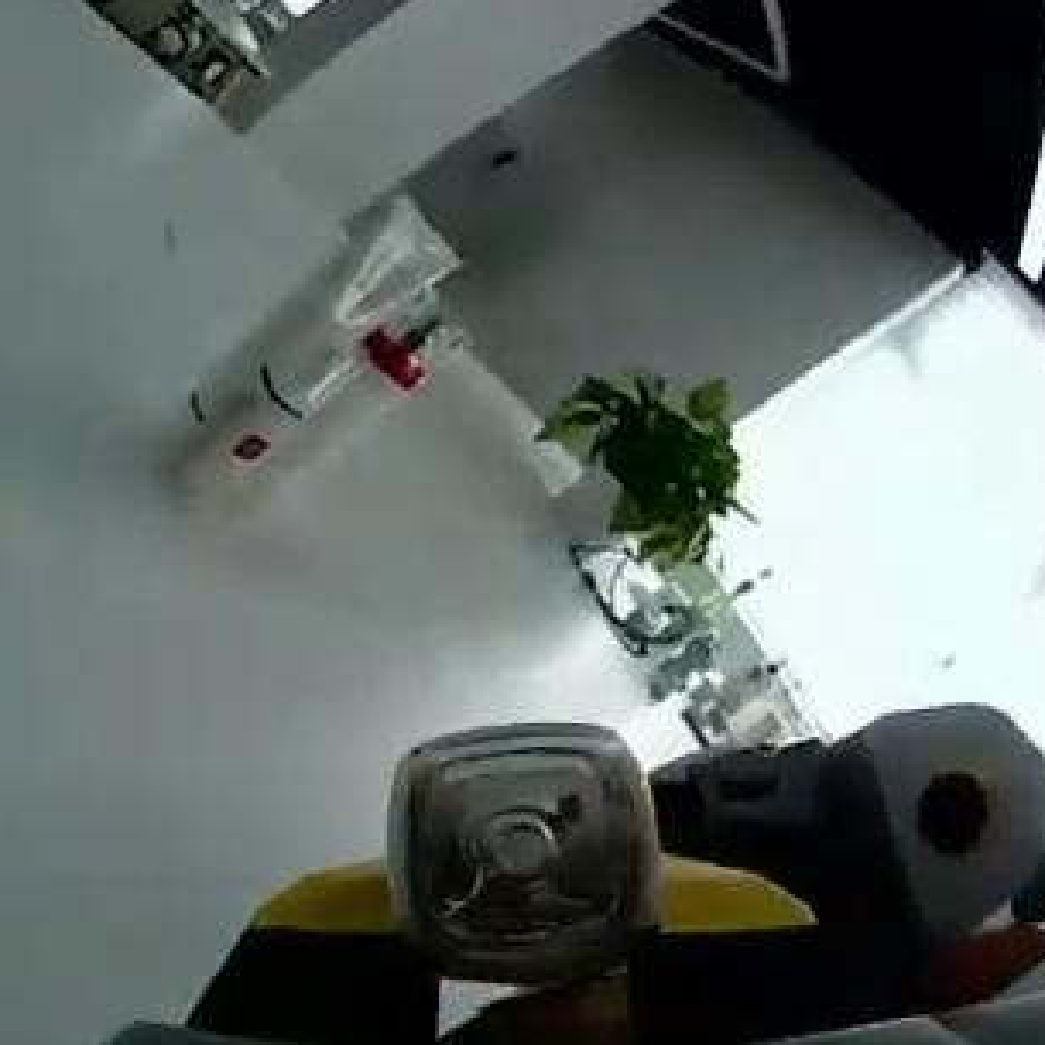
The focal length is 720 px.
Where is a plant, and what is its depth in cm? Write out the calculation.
Pixel: (669, 457)
Opposite edges: (636, 378), (648, 559)
Span in the image = √((648 - 636)² + (559 - 378)²) = 181 px
Real span ≈ 33.7 cm
Distance from the camera = focal length × real span / span in the image = 720 × 33.7 / 181 = 134.1 cm
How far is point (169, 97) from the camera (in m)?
0.766
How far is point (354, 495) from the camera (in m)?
0.562
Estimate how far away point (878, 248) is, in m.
2.751
